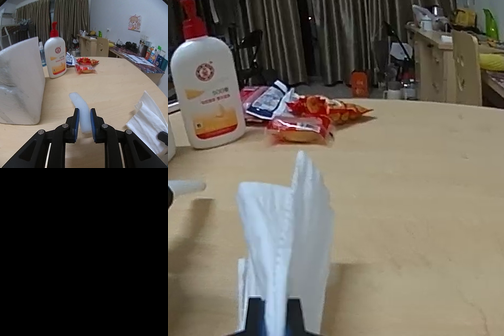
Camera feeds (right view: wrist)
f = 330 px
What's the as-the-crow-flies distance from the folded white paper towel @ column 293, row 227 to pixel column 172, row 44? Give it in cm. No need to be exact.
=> 433 centimetres
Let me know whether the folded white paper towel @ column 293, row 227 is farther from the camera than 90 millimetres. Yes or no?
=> Yes
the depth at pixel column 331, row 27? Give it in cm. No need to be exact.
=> 341 centimetres
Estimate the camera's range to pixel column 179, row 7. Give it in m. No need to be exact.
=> 3.42 metres
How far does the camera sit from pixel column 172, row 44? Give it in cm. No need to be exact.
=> 363 centimetres
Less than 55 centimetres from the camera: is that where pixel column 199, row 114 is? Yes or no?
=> Yes
